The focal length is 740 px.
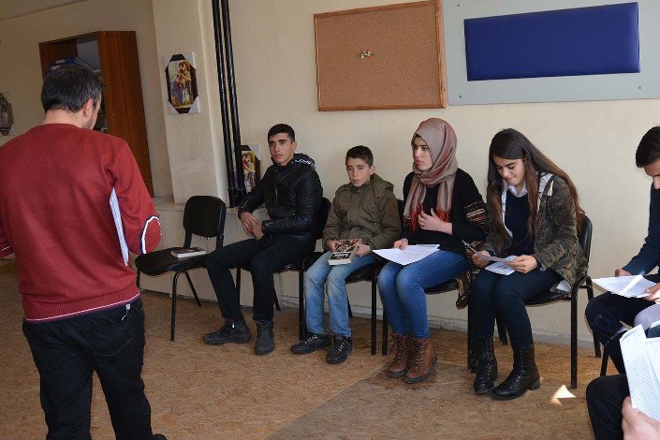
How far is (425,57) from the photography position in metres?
4.21

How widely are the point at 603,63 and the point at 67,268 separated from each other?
264cm

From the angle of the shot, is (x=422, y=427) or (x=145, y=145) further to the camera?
(x=145, y=145)

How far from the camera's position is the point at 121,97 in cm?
608

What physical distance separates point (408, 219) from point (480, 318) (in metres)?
0.74

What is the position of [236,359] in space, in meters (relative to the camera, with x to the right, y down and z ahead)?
(-0.53, 0.80, 4.28)

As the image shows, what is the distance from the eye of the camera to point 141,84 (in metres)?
6.25

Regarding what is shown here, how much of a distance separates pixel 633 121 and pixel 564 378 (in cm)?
131

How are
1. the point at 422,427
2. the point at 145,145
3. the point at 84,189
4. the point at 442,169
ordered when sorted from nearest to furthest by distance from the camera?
the point at 84,189 → the point at 422,427 → the point at 442,169 → the point at 145,145

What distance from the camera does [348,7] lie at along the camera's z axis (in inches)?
177

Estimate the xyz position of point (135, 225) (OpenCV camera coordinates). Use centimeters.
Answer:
(-65, 2, 252)

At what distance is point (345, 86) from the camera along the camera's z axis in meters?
4.60

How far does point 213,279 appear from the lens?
179 inches

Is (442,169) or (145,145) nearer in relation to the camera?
(442,169)

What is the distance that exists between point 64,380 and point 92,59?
4.78m

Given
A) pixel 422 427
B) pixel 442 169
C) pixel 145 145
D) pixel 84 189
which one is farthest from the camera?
pixel 145 145

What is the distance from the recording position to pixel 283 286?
17.2 ft

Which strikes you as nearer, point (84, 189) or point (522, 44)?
point (84, 189)

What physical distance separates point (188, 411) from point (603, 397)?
212 centimetres

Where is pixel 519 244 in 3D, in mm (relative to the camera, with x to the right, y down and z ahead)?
(922, 121, 3541)

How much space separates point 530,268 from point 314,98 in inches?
81.5

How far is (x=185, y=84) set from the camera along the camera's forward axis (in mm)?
5339

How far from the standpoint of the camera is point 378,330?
15.1 ft
